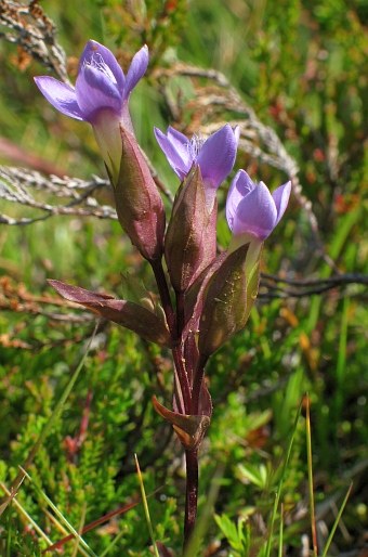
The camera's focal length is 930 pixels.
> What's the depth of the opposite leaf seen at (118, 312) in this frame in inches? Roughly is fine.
6 inches
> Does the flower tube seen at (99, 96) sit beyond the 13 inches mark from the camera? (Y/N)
N
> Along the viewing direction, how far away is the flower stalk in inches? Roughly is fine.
6 inches
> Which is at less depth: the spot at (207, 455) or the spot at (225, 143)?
The spot at (225, 143)
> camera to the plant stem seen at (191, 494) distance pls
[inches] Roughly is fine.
6 inches
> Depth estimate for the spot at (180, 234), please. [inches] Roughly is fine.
6 inches
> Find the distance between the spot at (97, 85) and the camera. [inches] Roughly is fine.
5 inches
